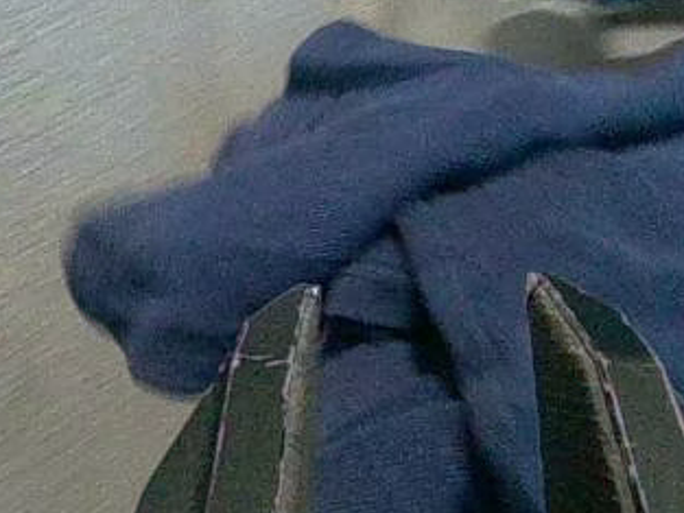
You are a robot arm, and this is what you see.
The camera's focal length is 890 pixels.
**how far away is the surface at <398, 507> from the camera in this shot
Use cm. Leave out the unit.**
12.2

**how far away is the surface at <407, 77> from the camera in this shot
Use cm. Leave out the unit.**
20.2

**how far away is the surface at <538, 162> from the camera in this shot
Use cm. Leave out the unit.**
16.8

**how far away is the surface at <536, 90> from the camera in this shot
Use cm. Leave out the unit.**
17.1

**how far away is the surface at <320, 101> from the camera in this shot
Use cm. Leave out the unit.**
22.1

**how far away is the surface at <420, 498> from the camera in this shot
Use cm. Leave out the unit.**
12.2

